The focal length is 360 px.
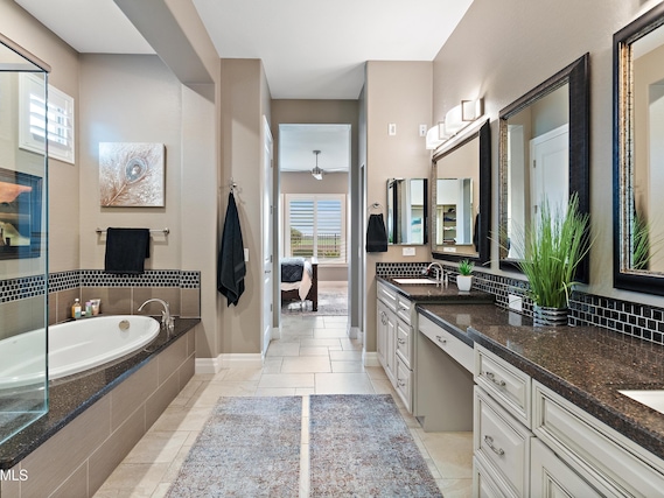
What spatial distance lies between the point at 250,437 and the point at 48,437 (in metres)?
1.11

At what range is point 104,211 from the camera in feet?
11.0

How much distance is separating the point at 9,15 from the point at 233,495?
11.7 ft

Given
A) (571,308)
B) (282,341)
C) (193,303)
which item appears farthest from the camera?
(282,341)

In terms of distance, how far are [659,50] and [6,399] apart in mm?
2799

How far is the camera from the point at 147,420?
2314 millimetres

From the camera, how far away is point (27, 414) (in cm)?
148

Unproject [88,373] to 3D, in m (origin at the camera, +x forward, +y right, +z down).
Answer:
(2.01, -1.38, 0.71)

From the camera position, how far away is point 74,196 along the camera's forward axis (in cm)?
326

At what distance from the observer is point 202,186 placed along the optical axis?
3.26 m

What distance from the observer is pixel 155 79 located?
338 cm

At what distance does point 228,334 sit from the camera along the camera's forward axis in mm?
3504

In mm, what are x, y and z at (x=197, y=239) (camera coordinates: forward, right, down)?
(3291, -1234, -86)

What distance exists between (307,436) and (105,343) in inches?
77.6

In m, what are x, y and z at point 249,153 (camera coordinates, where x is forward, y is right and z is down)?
(3.47, -0.80, -0.92)

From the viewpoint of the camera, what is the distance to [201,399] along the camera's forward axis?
2790mm

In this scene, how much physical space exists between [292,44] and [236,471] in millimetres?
3282

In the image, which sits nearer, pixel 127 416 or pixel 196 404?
pixel 127 416

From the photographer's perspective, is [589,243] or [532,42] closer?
[589,243]

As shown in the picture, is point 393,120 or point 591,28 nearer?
point 591,28

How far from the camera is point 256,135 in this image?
347 cm

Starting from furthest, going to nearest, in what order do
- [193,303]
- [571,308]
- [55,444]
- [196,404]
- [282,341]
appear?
[282,341], [193,303], [196,404], [571,308], [55,444]

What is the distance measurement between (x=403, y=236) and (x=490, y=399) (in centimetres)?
222
